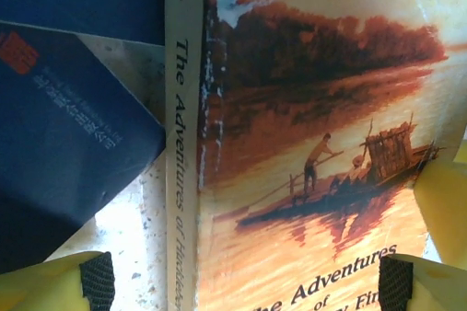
Prompt: what depth is the brown picture book @ <313, 100> at
[centimeters] Round it. Leave out the unit.
Response: 8

Prompt: what depth is the dark blue book @ <47, 137> at
[centimeters] Round it. Leave out the unit.
Response: 8

Prompt: In this picture, the dark blue book @ <47, 137> is left of the gripper or right?
Response: left

